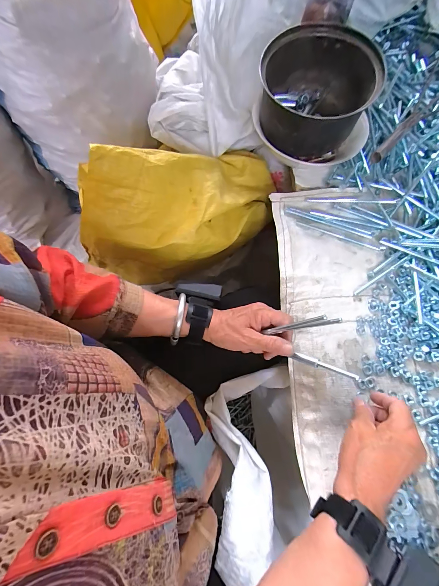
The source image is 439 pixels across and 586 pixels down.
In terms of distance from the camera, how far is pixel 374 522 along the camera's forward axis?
235 mm

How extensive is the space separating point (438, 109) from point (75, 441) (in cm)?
74.1

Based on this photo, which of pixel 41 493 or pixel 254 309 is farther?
pixel 254 309

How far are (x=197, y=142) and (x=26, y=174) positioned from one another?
0.347 metres

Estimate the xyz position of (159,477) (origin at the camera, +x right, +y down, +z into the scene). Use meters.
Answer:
(-0.053, 0.163, 0.234)

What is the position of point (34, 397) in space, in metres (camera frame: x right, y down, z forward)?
(-0.126, 0.071, 0.181)

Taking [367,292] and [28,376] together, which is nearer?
[28,376]

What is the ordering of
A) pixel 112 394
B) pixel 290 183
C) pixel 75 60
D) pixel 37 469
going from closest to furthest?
pixel 37 469
pixel 112 394
pixel 75 60
pixel 290 183

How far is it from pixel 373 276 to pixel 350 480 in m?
0.290

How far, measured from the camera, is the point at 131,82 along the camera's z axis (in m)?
0.445

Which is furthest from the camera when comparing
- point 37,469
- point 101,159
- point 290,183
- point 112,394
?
point 290,183

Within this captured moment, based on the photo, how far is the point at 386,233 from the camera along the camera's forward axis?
1.485 ft

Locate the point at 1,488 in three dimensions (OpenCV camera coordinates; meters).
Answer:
(-0.126, 0.113, 0.153)

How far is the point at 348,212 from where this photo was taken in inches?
17.87

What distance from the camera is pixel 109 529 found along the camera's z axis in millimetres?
179

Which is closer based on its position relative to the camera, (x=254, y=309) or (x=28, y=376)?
(x=28, y=376)

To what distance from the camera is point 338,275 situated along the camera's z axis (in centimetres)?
41.5

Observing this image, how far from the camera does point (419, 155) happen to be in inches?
17.87

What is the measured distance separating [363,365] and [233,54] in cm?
59.3

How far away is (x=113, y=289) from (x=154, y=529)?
23.9 centimetres

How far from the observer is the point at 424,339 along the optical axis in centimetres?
39.4

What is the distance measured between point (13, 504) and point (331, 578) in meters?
0.244

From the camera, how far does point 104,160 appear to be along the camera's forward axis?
341 mm
